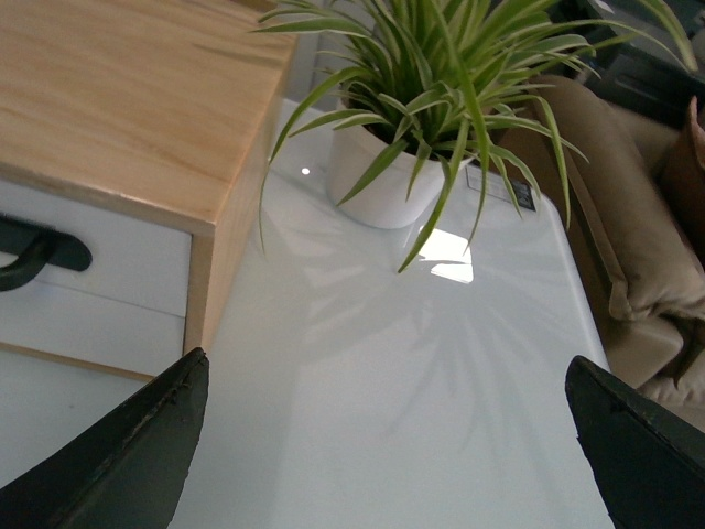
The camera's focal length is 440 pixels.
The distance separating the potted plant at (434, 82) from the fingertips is 402 millimetres.
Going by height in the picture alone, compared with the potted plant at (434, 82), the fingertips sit lower.
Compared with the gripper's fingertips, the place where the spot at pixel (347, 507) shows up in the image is lower.
